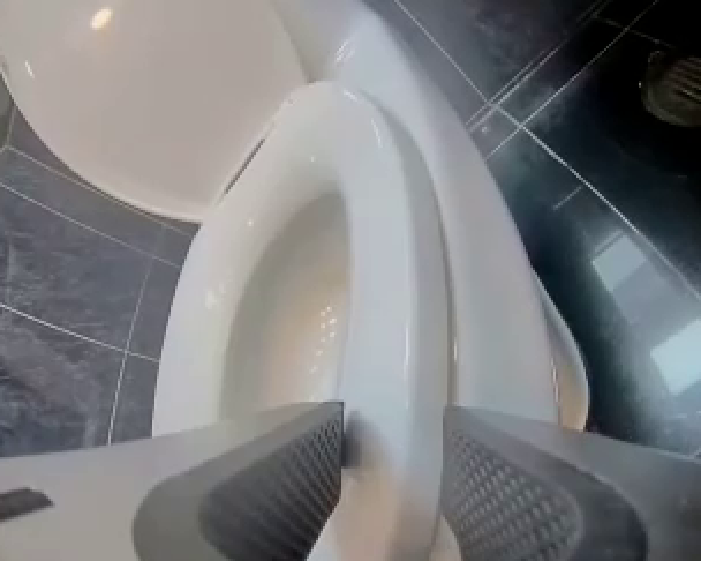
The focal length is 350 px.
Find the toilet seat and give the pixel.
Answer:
[393,294]

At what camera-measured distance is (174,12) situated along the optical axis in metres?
0.29

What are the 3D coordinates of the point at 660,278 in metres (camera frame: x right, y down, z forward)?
(0.396, 0.010, 0.349)

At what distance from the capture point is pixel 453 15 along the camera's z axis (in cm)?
51.2

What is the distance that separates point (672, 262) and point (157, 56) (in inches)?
26.71

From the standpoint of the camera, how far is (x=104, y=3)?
0.28 m

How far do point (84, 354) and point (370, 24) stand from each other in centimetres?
66.3

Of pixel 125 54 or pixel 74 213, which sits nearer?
pixel 125 54

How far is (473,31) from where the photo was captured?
0.54 metres

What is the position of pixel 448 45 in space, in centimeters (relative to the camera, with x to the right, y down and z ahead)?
(18.2, -45.1, 55.8)

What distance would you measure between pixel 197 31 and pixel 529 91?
0.63 meters

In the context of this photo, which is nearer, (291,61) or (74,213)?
(291,61)

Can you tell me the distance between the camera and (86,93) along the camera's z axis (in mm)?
353

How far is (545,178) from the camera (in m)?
0.53

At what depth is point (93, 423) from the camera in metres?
0.48

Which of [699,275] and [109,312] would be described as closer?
[699,275]

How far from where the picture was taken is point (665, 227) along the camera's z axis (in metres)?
0.35

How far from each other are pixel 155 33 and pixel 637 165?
66.7 centimetres
